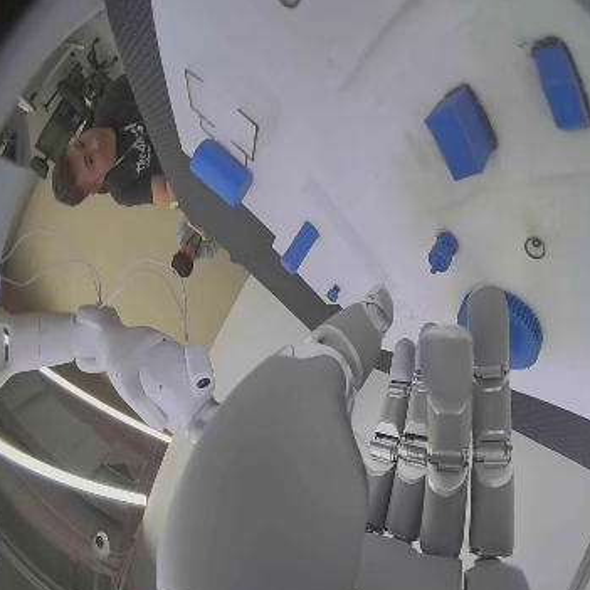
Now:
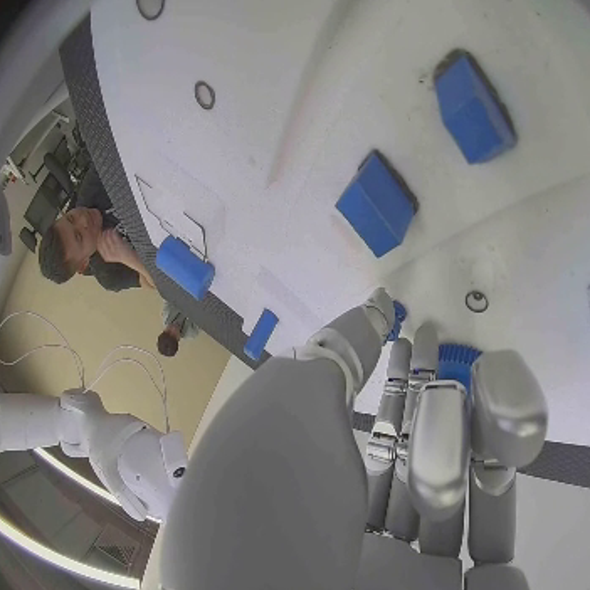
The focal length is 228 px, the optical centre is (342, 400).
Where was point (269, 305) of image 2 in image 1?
[312, 218]
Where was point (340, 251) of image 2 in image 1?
[405, 171]
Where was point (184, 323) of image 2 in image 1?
[199, 244]
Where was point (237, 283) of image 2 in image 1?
[278, 193]
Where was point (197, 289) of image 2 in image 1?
[232, 196]
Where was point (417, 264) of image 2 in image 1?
[480, 201]
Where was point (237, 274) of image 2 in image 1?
[280, 184]
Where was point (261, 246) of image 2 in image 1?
[316, 154]
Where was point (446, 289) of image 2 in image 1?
[503, 232]
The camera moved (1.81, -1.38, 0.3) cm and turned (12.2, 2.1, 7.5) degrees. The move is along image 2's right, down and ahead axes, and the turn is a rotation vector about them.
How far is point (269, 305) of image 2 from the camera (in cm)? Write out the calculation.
Match in image 1: (312, 218)
Lens distortion: too large to triangulate
Depth ≈ 18.1 cm
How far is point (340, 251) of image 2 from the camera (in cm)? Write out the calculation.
Match in image 1: (405, 171)
Lens distortion: too large to triangulate
Depth ≈ 10.7 cm
